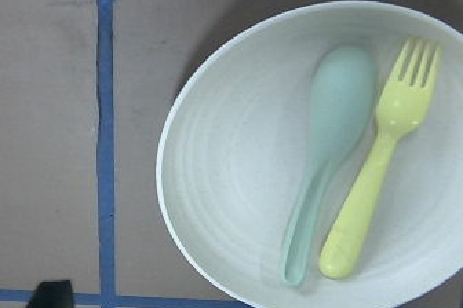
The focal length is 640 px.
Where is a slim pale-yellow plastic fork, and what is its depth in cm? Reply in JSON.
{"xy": [407, 92], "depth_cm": 34.1}
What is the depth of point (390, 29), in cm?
34.0
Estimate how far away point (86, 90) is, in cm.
35.6
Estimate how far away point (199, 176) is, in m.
0.371
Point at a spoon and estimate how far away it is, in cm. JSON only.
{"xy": [342, 85], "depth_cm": 34.7}
